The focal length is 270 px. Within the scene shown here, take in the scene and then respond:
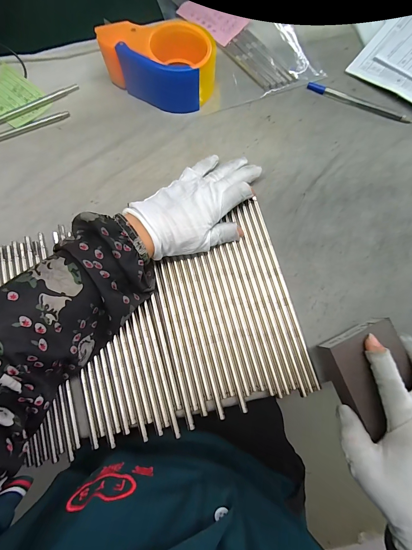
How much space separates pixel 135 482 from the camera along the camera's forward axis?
7.85 inches

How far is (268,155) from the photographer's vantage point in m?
0.343

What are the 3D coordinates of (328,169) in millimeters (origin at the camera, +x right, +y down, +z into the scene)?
(154, -133, 334)

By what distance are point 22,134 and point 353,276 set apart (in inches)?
18.23

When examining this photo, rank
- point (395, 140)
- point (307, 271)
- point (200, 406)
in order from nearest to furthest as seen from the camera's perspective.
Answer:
point (200, 406) → point (307, 271) → point (395, 140)

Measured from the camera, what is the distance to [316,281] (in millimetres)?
303

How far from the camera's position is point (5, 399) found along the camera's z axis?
0.192 meters

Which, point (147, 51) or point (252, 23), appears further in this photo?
point (252, 23)

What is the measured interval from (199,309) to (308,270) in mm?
133

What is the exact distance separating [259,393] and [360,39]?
1.655 ft

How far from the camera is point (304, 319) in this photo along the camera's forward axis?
29.1cm

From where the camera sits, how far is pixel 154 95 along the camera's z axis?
35.1 centimetres

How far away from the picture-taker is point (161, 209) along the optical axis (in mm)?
272

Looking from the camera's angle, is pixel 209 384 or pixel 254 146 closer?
pixel 209 384

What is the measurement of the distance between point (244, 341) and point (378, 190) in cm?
24.8

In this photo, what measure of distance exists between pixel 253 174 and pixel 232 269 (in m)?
0.116

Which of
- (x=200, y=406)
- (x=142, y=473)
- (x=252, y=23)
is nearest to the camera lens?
(x=142, y=473)

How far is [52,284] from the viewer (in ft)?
0.687

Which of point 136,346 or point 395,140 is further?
point 395,140

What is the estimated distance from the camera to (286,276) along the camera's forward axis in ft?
0.993

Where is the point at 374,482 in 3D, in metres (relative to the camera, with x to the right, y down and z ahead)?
(0.129, 0.158, 0.202)

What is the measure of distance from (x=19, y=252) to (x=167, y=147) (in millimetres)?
227

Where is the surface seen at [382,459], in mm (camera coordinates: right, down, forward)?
(136, 143, 206)
